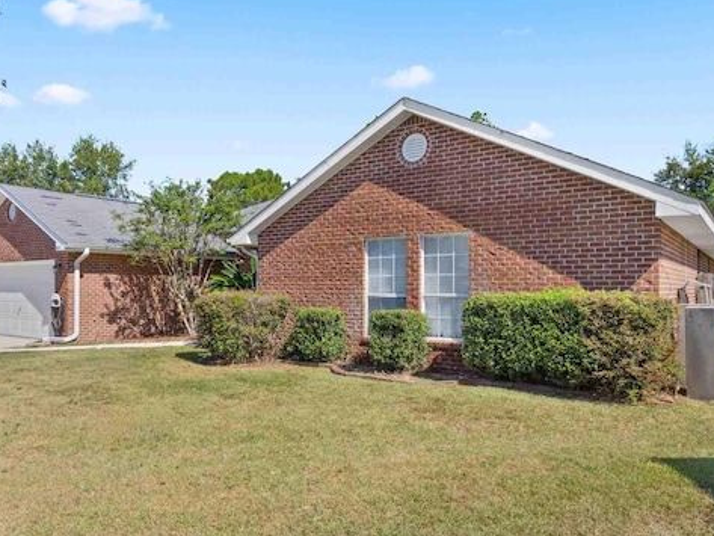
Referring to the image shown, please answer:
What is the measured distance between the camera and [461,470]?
4991mm

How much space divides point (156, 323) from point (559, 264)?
13.1 metres

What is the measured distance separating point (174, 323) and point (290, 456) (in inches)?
560

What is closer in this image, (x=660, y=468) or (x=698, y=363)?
(x=660, y=468)

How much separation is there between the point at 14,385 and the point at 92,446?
458 cm

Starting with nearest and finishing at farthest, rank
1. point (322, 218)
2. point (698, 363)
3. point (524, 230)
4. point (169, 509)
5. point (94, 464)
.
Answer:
point (169, 509) < point (94, 464) < point (698, 363) < point (524, 230) < point (322, 218)

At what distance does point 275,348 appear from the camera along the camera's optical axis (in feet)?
39.4

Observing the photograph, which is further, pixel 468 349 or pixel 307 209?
pixel 307 209

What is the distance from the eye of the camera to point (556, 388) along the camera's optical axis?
8371mm

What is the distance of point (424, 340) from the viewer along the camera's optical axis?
10.1m

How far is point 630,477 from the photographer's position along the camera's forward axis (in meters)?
4.72

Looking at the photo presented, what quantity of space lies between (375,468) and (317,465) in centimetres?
52

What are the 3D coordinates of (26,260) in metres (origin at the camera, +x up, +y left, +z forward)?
(0.23, 10.24, 17.63)

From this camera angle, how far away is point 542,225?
377 inches

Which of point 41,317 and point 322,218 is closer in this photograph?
point 322,218

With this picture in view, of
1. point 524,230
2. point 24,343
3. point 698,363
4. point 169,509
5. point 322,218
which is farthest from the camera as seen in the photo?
point 24,343

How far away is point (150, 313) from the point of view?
17877 mm

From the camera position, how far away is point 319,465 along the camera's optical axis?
16.8 ft

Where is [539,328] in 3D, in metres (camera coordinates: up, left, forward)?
(-0.88, -2.64, 8.34)

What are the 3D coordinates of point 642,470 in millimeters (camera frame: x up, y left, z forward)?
(-1724, -2428, 4897)

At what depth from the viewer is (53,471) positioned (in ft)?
16.7

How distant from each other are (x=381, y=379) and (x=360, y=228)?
338cm

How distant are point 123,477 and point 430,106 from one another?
321 inches
